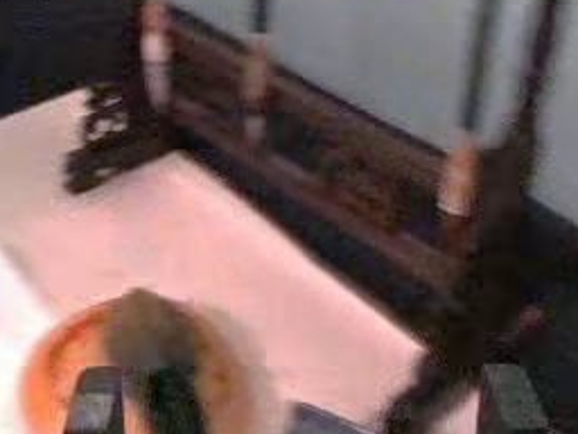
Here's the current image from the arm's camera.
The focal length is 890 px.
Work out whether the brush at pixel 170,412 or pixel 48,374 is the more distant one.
Pixel 48,374.
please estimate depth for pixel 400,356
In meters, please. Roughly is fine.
0.44 m.
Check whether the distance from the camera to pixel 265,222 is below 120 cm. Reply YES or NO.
YES.
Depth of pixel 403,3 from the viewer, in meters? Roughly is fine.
0.57 m.
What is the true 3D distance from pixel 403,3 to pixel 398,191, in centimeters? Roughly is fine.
21 cm.
